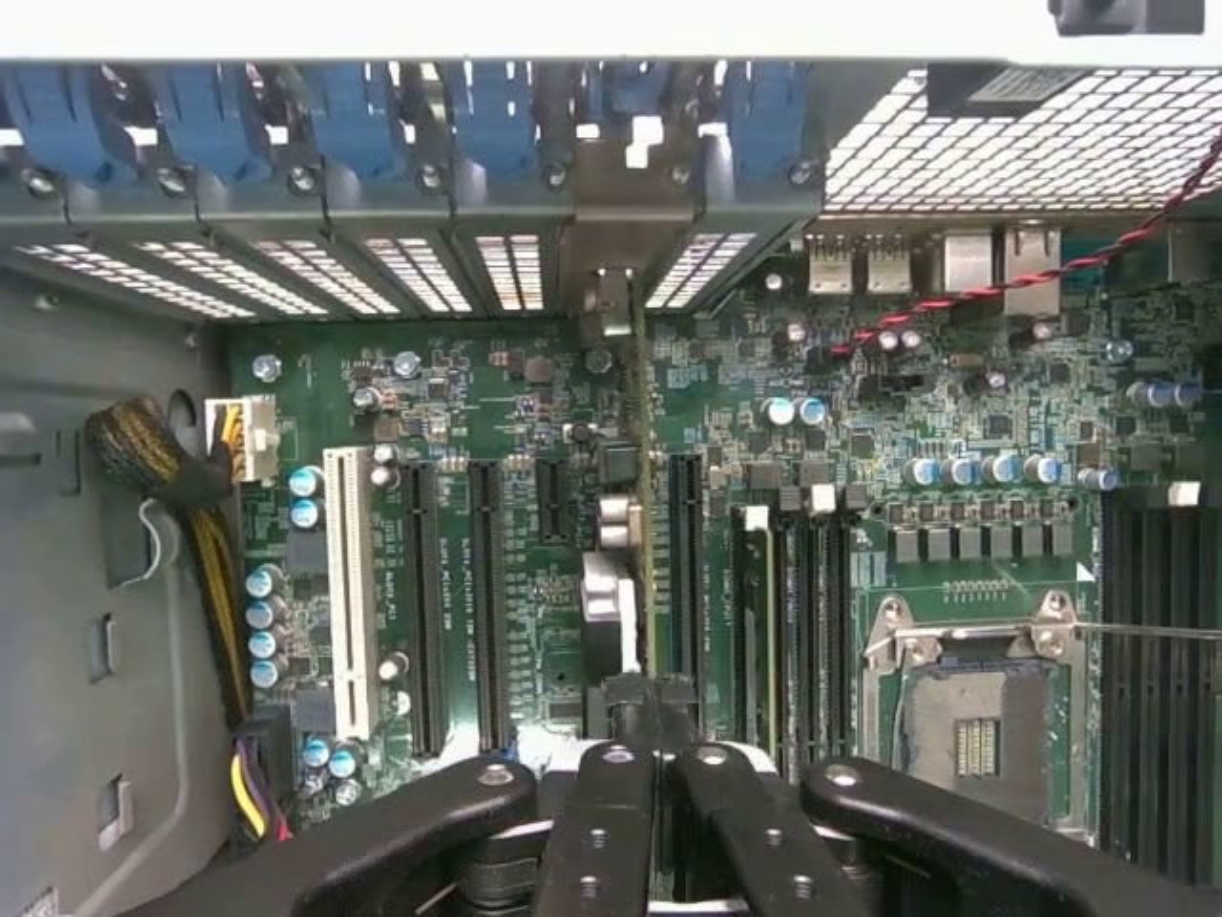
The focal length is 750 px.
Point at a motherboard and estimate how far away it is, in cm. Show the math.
Location: (854, 543)
Endpoints: (243, 528), (1107, 546)
Span in the image = √((1107 - 243)² + (546 - 528)²) = 864 px
Actual span ≈ 27.9 cm
Distance = focal length × actual span / span in the image = 750 × 27.9 / 864 = 24.2 cm
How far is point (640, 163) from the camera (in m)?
0.12
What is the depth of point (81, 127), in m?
0.11
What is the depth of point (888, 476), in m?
0.24
